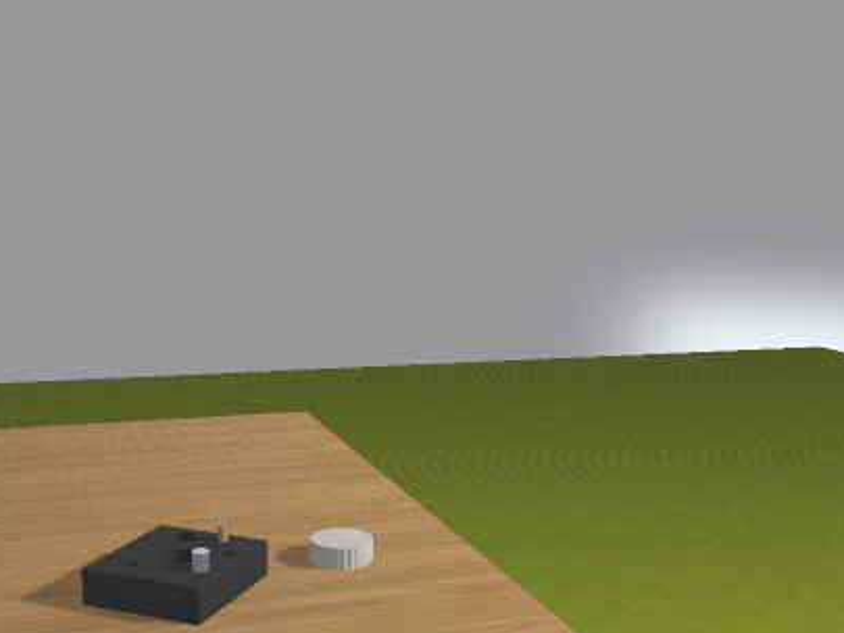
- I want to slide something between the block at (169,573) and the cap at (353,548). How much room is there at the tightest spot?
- About 4.3cm.
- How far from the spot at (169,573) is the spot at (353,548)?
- About 16.3cm.
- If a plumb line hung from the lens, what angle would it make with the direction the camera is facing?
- About 82°.
